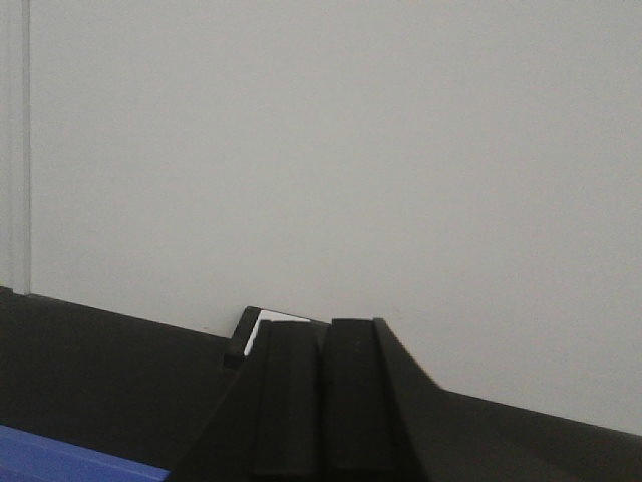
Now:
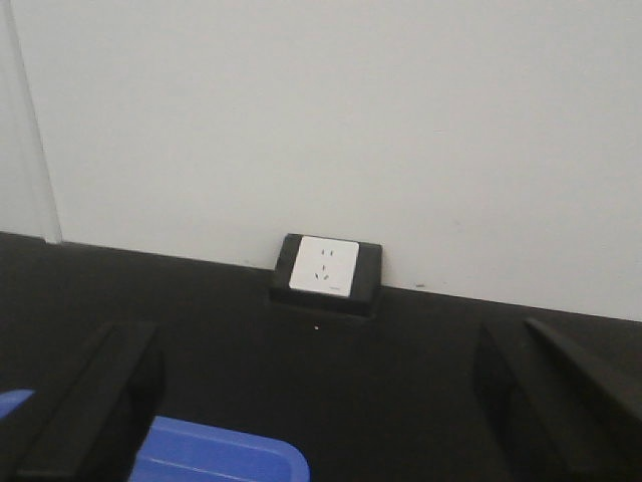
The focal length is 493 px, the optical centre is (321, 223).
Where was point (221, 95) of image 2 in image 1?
[205, 179]
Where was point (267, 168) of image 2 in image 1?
[236, 245]
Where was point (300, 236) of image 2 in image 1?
[259, 309]
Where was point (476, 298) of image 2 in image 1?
hidden
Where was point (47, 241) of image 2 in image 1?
[14, 292]
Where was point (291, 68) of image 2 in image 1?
[268, 165]
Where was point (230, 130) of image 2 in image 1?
[208, 209]
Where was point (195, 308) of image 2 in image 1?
[153, 367]
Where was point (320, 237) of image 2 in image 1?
[277, 312]
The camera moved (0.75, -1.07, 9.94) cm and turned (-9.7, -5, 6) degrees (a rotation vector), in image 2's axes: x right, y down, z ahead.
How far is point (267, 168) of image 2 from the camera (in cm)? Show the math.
In image 1: (236, 245)
Lens distortion: small
Corrected for the turn = (236, 245) rotated by (9.7, 5, -6) degrees = (278, 168)
Shift in x = 278 − 267 = 11 px
Pixels from centre = 278 − 321 = -43 px
Depth = (focal length × move right − pixels from centre × move ahead) / shift = (493 × 0.75 − (-43) × 9.94) / 11 = (369.75 − (-427.42)) / 11 = 797.17 / 11 = 72.5 cm
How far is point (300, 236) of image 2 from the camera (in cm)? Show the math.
In image 1: (259, 309)
Lens distortion: small
Corrected for the turn = (259, 309) rotated by (9.7, 5, -6) degrees = (308, 228)
Shift in x = 308 − 300 = 8 px, too small to triangulate
Estimated depth ≈ 74.6 cm
